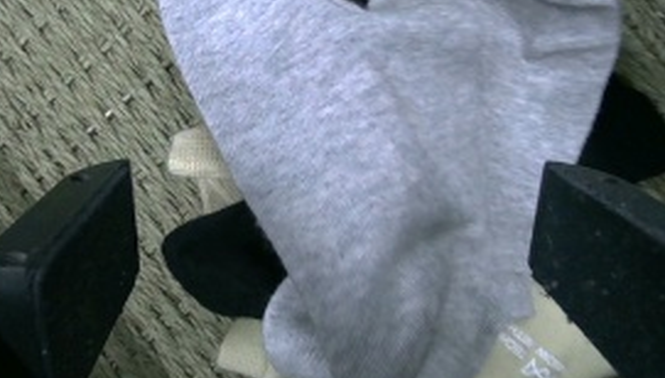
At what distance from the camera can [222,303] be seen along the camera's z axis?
0.496 ft

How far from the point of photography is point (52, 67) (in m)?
0.198

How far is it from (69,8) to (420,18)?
14.1 cm

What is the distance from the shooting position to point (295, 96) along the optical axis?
0.124 meters

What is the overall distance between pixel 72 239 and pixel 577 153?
14.6 centimetres

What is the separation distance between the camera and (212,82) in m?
0.126

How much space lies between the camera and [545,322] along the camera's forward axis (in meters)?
0.173

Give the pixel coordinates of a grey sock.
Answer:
(393, 168)

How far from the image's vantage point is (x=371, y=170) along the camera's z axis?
127 millimetres

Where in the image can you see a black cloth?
[214, 263]

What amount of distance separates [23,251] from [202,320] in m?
0.141

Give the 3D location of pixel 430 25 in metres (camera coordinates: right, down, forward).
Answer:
(0.026, -0.043, 0.141)

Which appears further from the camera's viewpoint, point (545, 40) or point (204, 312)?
point (204, 312)

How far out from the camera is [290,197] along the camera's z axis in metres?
0.124

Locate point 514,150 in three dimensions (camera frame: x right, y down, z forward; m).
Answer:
(0.054, -0.012, 0.163)

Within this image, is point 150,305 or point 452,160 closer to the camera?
point 452,160

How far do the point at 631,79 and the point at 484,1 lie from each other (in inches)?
2.79

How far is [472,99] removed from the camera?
155 mm

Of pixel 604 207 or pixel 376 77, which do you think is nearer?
pixel 604 207
